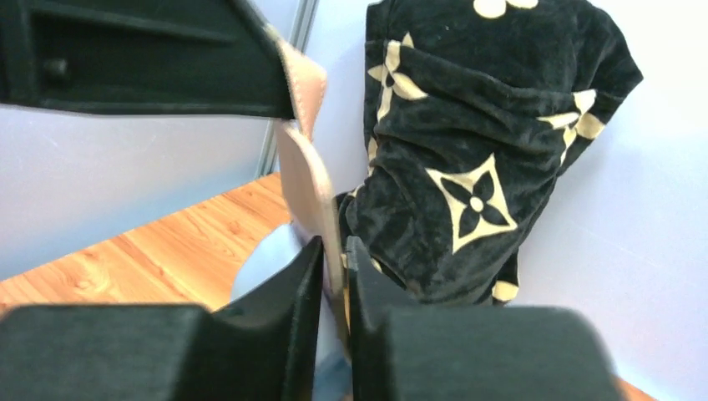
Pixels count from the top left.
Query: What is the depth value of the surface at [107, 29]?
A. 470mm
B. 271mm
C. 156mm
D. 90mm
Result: D
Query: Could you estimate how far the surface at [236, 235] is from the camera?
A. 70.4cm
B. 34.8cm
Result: A
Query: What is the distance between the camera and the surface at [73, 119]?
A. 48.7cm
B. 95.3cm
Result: A
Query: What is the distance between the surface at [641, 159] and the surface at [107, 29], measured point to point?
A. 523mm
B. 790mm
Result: B
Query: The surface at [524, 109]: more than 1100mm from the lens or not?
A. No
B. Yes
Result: A
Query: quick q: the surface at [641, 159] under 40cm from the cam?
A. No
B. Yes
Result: A
